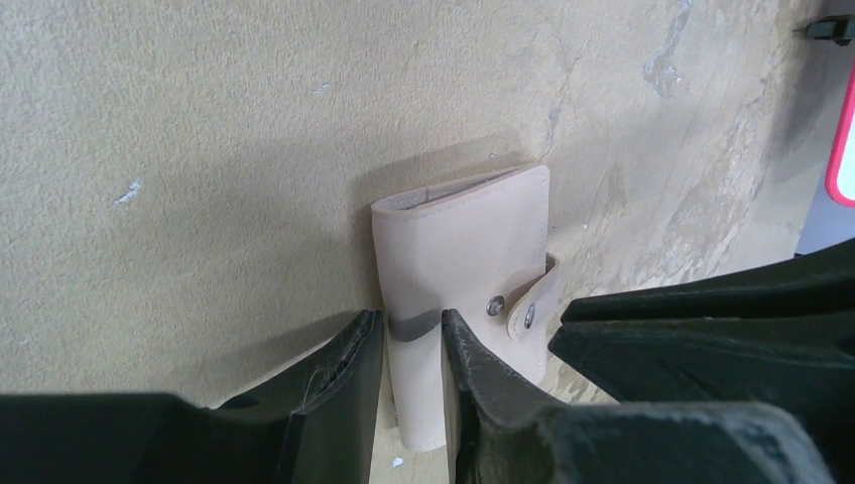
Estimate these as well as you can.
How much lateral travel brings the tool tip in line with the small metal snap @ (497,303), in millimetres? Looks like 32 millimetres right.
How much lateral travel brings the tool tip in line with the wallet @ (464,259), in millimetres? Looks like 18 millimetres right.
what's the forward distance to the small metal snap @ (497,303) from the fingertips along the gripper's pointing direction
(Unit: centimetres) Estimated 1.3 centimetres.
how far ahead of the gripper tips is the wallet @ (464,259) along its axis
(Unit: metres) Estimated 0.014 metres.
